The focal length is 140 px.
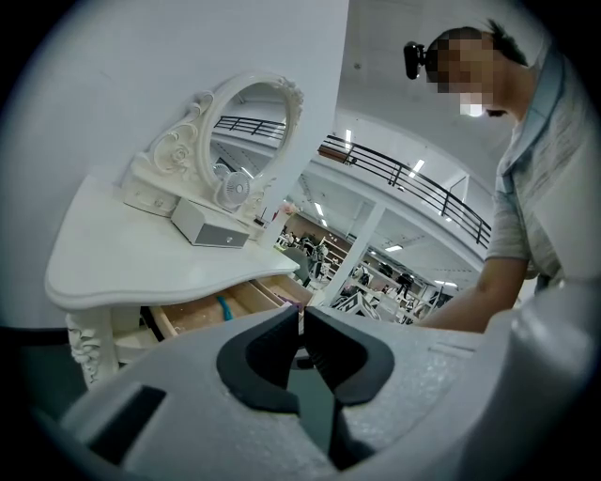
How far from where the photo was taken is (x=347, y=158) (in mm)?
3172

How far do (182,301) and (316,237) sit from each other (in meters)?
5.913

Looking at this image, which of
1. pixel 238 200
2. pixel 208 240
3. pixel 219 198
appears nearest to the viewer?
pixel 208 240

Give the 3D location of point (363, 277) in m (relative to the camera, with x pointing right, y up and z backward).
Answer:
(1.411, -0.922, -2.988)

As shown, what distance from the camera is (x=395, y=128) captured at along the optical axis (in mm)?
2991

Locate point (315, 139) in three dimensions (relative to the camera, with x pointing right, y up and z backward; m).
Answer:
(0.127, 0.841, -1.085)

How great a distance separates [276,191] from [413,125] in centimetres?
438.1

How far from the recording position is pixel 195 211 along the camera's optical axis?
1.074ft

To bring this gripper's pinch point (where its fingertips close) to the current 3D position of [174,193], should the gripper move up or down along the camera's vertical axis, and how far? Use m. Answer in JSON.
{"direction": "up", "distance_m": 0.179}

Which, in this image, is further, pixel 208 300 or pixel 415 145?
pixel 415 145

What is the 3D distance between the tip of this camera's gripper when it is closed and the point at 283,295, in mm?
655

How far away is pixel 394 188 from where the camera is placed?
104.49 inches

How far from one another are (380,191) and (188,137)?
3.251 metres

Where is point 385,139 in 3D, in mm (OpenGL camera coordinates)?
(2574, 2981, -3474)

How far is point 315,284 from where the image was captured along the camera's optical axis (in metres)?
3.104

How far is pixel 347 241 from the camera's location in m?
5.549

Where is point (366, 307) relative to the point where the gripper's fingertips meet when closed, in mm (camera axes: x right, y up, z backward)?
(90, -53, -80)

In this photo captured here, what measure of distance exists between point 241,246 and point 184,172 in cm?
35.9

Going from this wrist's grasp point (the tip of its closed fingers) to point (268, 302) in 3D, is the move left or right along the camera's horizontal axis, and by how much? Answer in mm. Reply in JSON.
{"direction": "left", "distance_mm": 118}

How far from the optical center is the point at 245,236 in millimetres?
529

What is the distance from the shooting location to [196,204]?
0.393 metres

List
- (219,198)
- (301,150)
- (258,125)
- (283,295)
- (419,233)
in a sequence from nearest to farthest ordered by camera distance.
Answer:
(219,198) < (283,295) < (301,150) < (419,233) < (258,125)

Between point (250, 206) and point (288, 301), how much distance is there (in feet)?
1.918

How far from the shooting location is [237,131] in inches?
154.76

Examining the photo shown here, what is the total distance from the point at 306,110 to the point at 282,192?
1.979 feet

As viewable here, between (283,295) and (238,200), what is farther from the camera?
(283,295)
